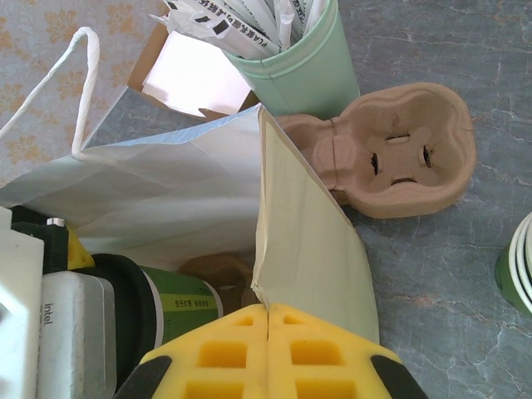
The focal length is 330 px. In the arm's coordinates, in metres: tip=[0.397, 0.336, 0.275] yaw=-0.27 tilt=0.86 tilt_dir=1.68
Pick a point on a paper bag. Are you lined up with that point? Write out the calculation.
Paper bag: pixel (166, 191)
Where the gripper would land if lowered vertically: (324, 314)
Error right in the picture ≈ -0.076 m
Error up in the picture ≈ 0.062 m
Picture right, in the arm's axes = (cos(yaw), sin(yaw)) = (cos(-0.27), sin(-0.27)) = (0.964, -0.267)
Picture up, in the arm's axes = (-sin(yaw), cos(yaw)) = (0.267, 0.964)
Move = error right × picture right + error up × picture up = -0.076 × (0.964, -0.267) + 0.062 × (0.267, 0.964) = (-0.057, 0.080) m
Target = tip + move = (0.397, 0.336) + (-0.057, 0.080) = (0.340, 0.416) m
Distance to move = √((-0.057)² + 0.080²) = 0.098 m
Lined up (within 0.02 m)? 0.098 ≥ 0.02, so no
